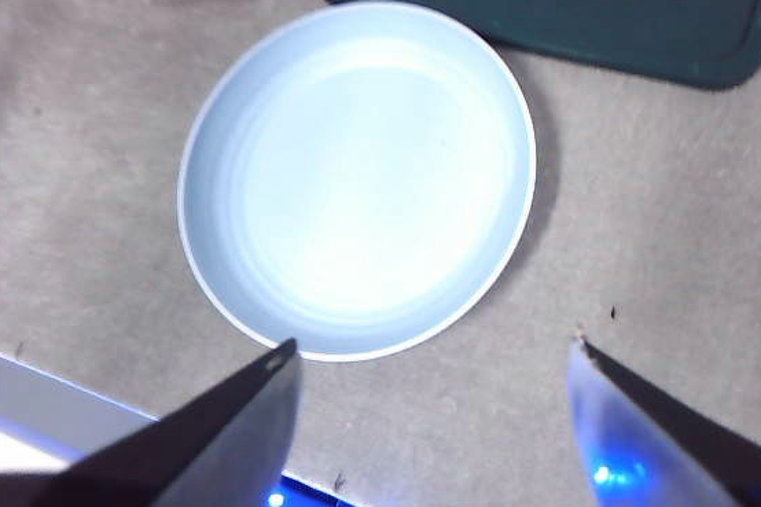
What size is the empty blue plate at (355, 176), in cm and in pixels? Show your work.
Physical size ≈ 20.4 cm
Edge pixels: (252, 338), (461, 25)
Size in pixels = √((461 - 252)² + (338 - 25)²) = 376 px
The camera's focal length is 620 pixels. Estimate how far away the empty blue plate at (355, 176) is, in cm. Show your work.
Distance from the camera = focal length · physical size / size in pixels = 620 · 20.4 / 376 = 33.6 cm
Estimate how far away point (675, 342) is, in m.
0.299
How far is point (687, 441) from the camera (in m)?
0.088
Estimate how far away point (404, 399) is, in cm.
32.3
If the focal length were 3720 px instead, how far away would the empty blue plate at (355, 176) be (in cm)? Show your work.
Distance from the camera = focal length · physical size / size in pixels = 3720 · 20.4 / 376 = 201.8 cm
